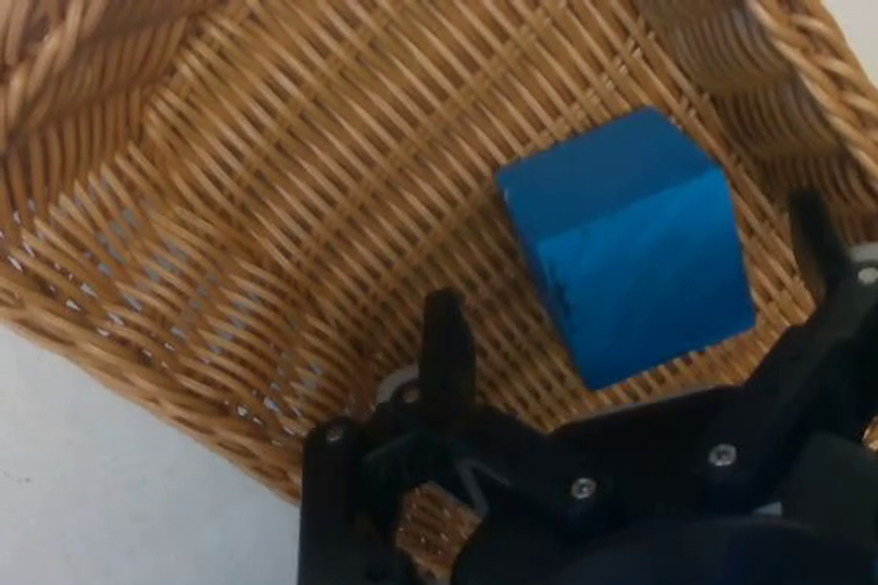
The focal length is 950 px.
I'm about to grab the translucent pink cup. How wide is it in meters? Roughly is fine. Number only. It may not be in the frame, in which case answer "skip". skip
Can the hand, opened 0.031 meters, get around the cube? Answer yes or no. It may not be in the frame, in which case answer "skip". No
